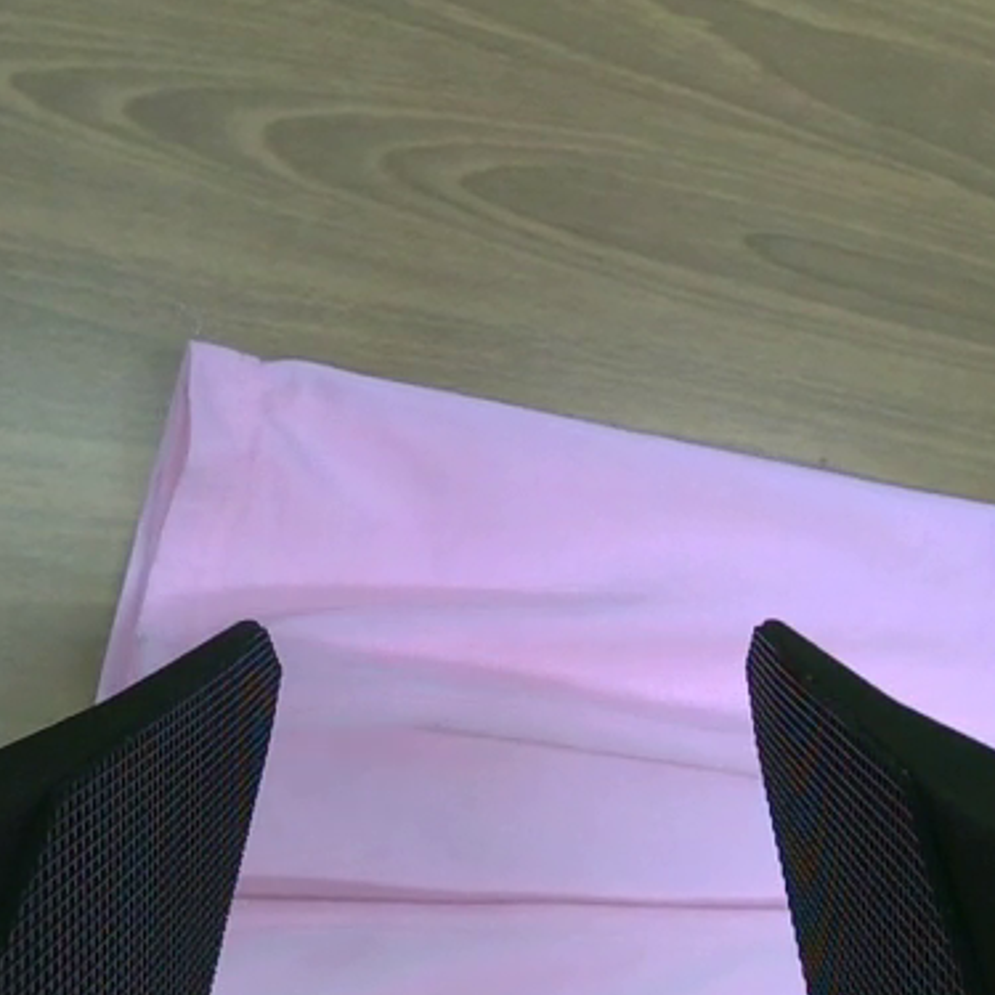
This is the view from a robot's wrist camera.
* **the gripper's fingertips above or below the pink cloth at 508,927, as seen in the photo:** above
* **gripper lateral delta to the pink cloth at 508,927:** left 0.6 cm
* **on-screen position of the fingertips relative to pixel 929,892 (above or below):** above
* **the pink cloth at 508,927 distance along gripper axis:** 1.6 cm
